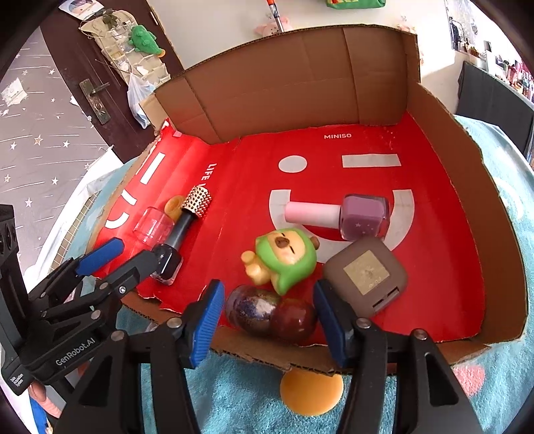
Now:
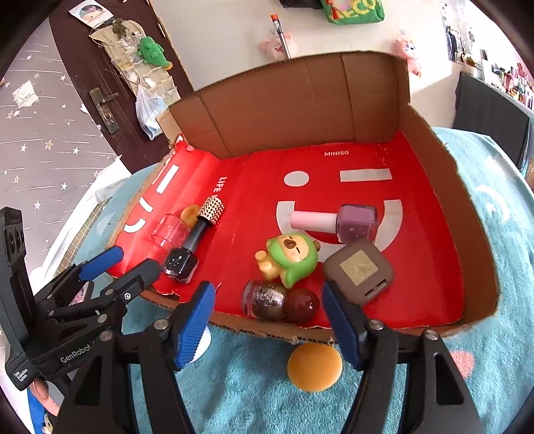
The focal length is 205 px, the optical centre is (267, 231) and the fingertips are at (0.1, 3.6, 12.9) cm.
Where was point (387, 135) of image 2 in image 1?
[394, 116]
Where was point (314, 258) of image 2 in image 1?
[312, 258]
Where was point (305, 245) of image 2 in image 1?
[300, 243]
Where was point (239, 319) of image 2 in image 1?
[223, 334]
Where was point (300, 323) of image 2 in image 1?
[294, 340]
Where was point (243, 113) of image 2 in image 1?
[233, 93]
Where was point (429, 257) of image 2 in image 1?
[445, 259]
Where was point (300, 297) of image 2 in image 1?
[294, 310]
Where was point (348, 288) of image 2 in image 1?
[353, 298]
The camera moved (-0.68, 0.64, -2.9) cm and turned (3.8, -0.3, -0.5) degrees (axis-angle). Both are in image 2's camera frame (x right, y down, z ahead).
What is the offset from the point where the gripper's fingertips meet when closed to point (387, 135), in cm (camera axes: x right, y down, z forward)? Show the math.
Match in image 1: (394, 116)
Lens distortion: too large to triangulate
Estimated depth: about 23.3 cm
Right of the camera: about 17.3 cm
Down from the camera: about -13.9 cm
From the fingertips = (right, down, depth) - fingertips = (17.3, -13.9, 23.3) - (0.1, 3.6, 12.9) = (17.2, -17.5, 10.4) cm
Between the fingers? no
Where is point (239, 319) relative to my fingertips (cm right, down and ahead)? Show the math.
Match in image 1: (223, 334)
Lens distortion: too large to triangulate
Estimated depth: about 14.1 cm
Right of the camera: about -2.1 cm
Down from the camera: about 6.5 cm
From the fingertips = (right, down, depth) - fingertips = (-2.1, 6.5, 14.1) - (0.1, 3.6, 12.9) = (-2.2, 2.9, 1.2) cm
Between the fingers? no
